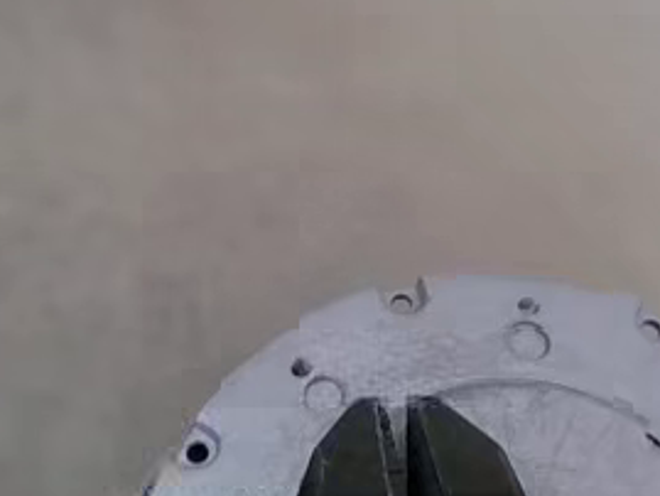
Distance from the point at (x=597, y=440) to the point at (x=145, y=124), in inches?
Around 4.6 inches.
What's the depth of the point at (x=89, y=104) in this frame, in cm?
Close to 19.1 centimeters.
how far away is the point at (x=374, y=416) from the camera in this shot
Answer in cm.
It's about 9.8 centimeters away.
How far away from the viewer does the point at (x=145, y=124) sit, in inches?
It's roughly 7.5 inches from the lens.
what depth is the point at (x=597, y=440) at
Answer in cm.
Looks like 10.0 centimeters.
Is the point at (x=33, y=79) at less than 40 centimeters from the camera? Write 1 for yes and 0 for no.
1
